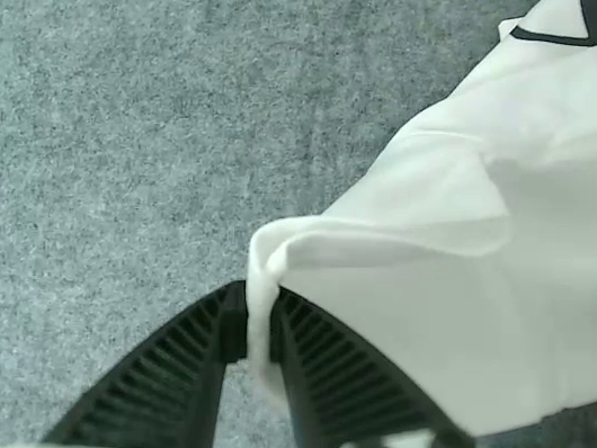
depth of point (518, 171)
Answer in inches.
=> 6.7 in, roughly.
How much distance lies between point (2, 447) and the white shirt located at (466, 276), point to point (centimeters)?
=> About 25.2 cm, straight-line.
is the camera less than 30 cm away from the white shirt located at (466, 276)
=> yes
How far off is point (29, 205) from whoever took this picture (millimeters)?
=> It's 269 mm away.
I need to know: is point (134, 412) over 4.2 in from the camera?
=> no
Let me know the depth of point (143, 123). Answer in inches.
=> Maybe 10.1 in.
